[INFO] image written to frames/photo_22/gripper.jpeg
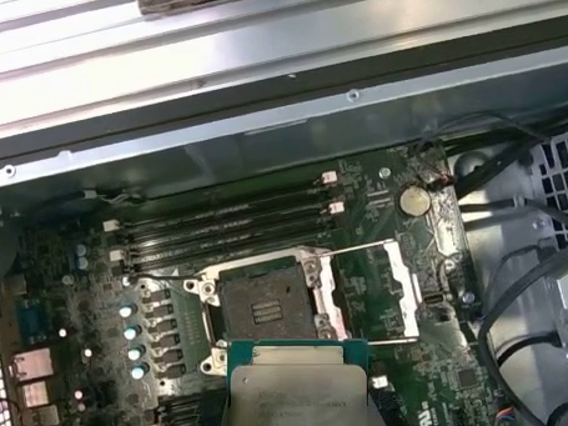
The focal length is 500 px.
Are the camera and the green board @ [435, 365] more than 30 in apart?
nope
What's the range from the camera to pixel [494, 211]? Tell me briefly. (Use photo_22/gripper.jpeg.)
Looks like 14.0 in.
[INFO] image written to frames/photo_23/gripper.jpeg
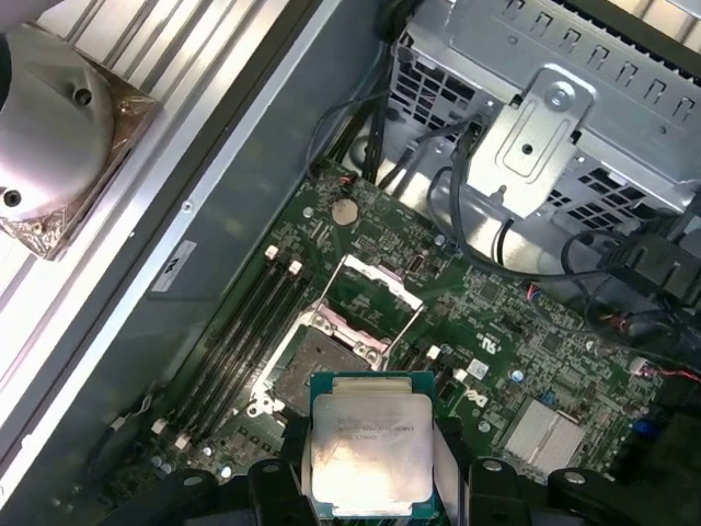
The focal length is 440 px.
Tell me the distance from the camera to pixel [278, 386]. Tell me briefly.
About 12.5 in.
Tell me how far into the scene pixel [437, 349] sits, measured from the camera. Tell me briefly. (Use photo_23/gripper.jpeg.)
Close to 11.9 in.
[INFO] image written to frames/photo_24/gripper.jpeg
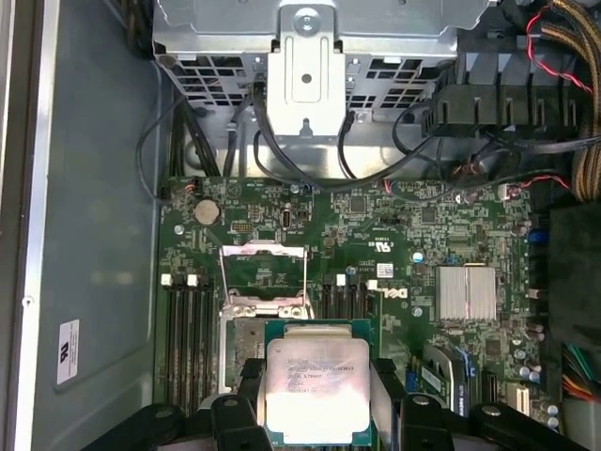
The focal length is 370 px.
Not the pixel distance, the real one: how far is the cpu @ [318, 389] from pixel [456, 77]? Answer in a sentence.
It's about 8.0 in.
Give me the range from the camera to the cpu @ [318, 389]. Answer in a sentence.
I'd say 5.9 in.
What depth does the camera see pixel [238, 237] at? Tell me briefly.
Approximately 12.0 in.
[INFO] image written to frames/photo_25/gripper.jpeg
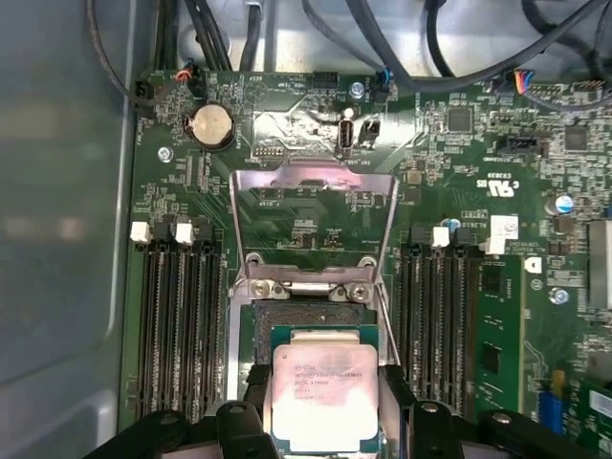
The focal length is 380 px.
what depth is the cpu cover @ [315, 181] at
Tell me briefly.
7.3 in.
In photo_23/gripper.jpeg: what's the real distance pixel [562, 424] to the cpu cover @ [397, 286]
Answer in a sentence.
The distance is about 6.0 in.
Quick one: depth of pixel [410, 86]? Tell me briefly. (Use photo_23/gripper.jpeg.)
Looks like 11.7 in.
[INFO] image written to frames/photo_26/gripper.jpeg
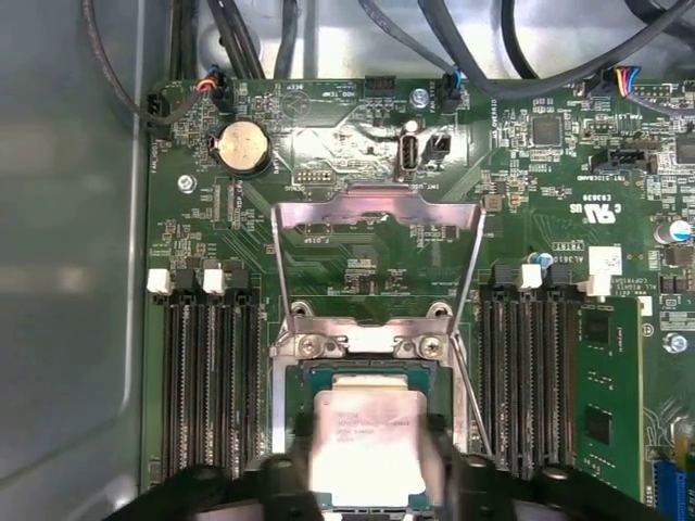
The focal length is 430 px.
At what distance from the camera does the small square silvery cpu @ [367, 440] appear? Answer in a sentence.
The camera is 6.2 in from the small square silvery cpu @ [367, 440].
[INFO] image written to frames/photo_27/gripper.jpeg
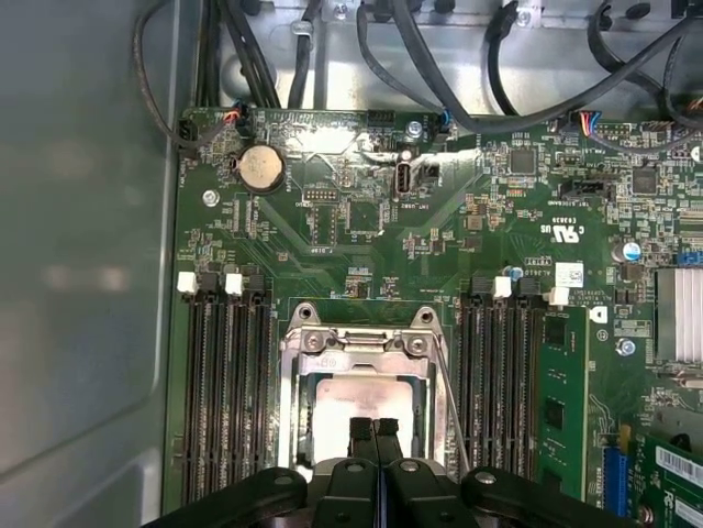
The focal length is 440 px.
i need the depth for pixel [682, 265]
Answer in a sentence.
Pixel [682, 265] sits about 7.8 in away.
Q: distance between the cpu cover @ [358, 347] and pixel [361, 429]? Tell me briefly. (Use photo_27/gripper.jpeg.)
Around 1.9 in, point to point.
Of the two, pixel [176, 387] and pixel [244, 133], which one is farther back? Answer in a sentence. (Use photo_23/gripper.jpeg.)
Pixel [176, 387] lies farther out.
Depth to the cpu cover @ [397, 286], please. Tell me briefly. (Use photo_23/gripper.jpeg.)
About 12.5 in from the camera.
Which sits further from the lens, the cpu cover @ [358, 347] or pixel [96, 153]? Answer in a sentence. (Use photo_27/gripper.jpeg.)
It would be the cpu cover @ [358, 347].
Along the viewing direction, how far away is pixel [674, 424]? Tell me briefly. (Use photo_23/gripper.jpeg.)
Maybe 11.2 in.
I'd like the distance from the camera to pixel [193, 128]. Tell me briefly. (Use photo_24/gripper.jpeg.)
Roughly 12.4 in from the viewpoint.
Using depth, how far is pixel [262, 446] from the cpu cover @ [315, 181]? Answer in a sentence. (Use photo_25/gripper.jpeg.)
The distance is about 4.9 in.
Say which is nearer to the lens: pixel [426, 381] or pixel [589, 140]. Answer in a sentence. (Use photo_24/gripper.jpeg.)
Pixel [589, 140] is in front.
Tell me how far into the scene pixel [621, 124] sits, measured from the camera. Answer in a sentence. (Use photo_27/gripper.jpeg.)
It's about 8.1 in away.
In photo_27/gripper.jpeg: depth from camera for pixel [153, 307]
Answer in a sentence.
Its depth is about 7.5 in.
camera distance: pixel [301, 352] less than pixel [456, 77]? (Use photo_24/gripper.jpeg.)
yep
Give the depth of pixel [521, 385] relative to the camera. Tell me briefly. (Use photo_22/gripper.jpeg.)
13.5 in from the camera.
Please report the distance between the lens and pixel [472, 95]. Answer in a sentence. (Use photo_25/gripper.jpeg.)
It's roughly 7.5 in from the lens.
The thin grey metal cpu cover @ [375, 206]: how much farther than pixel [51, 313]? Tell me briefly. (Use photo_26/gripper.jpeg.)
About 1.8 in further away.
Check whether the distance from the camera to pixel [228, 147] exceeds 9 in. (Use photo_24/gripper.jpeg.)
yep
